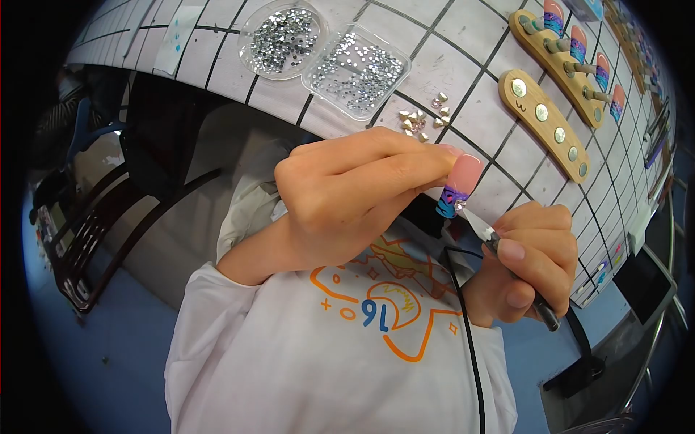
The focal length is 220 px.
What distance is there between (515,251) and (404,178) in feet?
0.18

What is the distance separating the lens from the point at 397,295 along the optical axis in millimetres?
229

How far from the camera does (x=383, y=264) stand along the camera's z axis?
0.27 m

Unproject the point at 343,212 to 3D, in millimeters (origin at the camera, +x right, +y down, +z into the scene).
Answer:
(-8, -4, 82)

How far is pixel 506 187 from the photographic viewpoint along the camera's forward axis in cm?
13.3

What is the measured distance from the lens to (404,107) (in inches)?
4.39

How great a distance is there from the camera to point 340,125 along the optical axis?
11.7 centimetres

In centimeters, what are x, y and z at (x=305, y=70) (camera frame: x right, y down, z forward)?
(-3.3, -8.6, 9.8)

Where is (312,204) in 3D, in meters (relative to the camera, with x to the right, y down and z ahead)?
(-0.019, -0.007, 0.080)

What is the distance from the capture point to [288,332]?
16.0 centimetres

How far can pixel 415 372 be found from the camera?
15.5cm

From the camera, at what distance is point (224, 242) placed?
0.30 metres

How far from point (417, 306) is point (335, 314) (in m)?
0.09

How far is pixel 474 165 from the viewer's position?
83 mm
